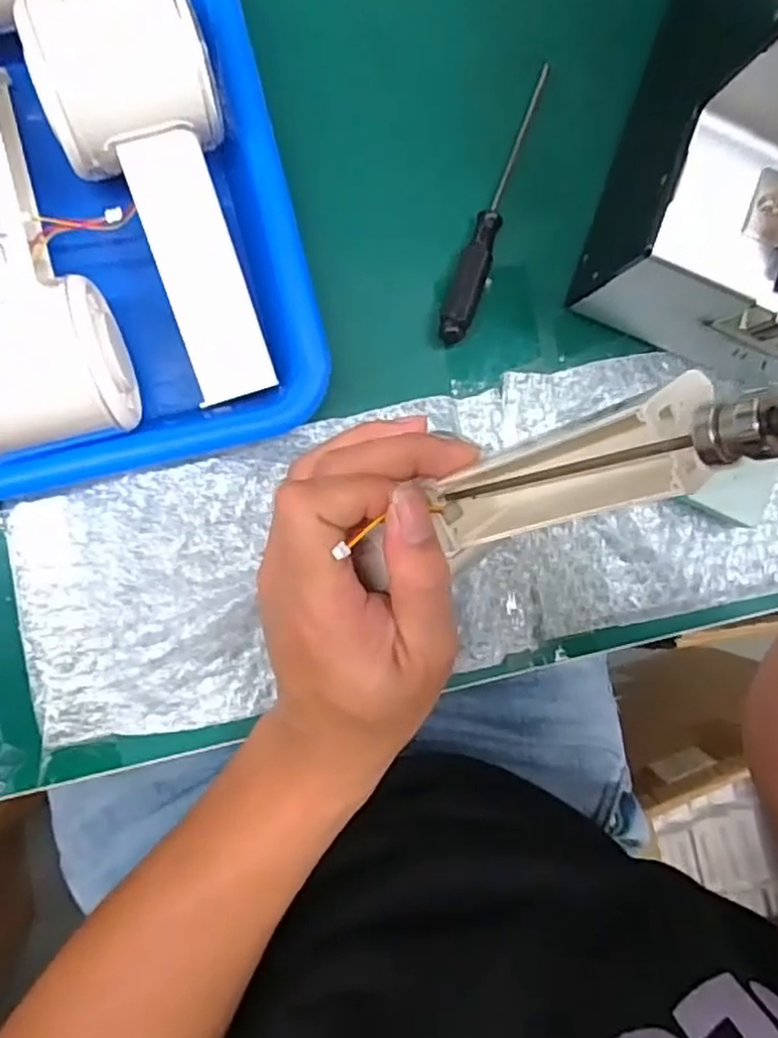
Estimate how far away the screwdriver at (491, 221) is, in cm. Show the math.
Edges: (549, 66), (443, 346)
True size across the view ~ 13.5 cm
Size in pixels = sqrt((549 - 443)**2 + (346 - 66)**2) = 299 px
Focal length ~ 700 px
Distance from the camera = focal length * true size / size in pixels = 700 * 13.5 / 299 = 31.6 cm
